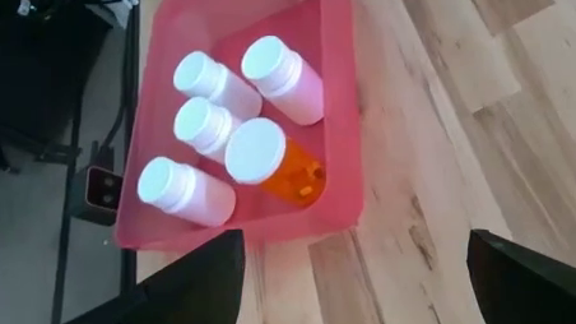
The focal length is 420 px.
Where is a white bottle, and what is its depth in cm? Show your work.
Pixel: (278, 70)
Endpoints: (268, 100), (305, 63)
Apparent size = sqrt((305 - 268)^2 + (100 - 63)^2) = 52 px
Physical size ≈ 3.8 cm
Distance from the camera = focal length * physical size / apparent size = 420 * 3.8 / 52 = 30.7 cm
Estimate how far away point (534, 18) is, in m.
0.279
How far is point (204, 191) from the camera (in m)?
0.315
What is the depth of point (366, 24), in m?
0.352
